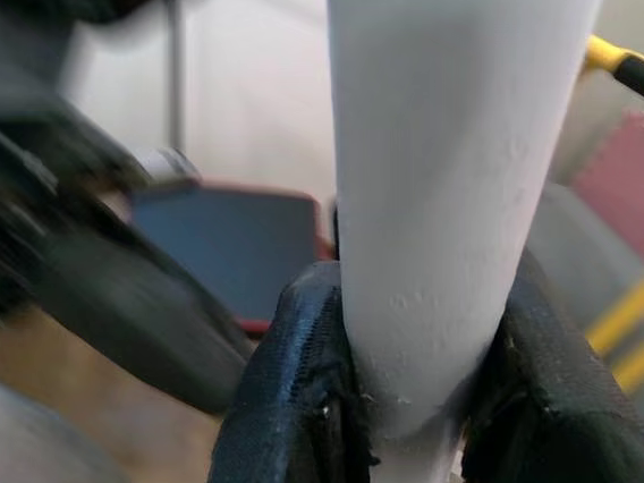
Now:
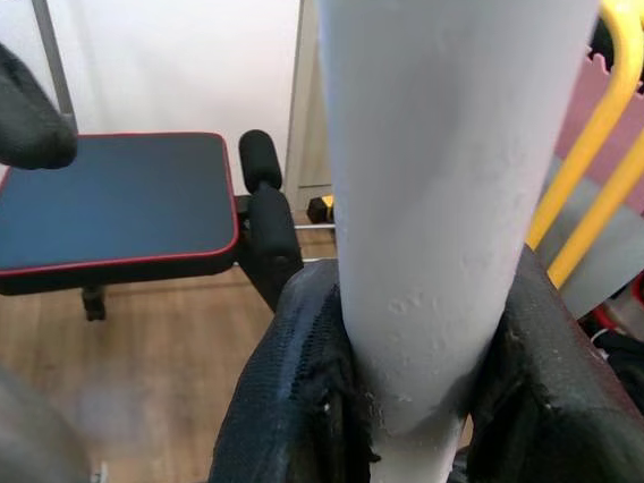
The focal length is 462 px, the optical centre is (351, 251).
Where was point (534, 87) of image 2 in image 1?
on the gripper
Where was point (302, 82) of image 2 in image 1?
hidden
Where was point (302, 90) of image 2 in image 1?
hidden
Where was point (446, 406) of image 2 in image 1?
on the gripper
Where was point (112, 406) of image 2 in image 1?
[165, 439]
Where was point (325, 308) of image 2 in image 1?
on the gripper
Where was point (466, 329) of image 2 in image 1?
on the gripper
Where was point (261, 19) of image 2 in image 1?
hidden
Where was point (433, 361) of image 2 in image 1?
on the gripper
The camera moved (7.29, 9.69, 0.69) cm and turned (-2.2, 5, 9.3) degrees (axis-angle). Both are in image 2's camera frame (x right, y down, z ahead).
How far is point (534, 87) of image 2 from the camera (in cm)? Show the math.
In image 1: it moves with the camera, so can't triangulate
Estimated depth ≈ 5.3 cm
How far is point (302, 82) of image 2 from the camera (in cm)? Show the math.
In image 1: hidden, so can't triangulate
Estimated depth ≈ 101.7 cm
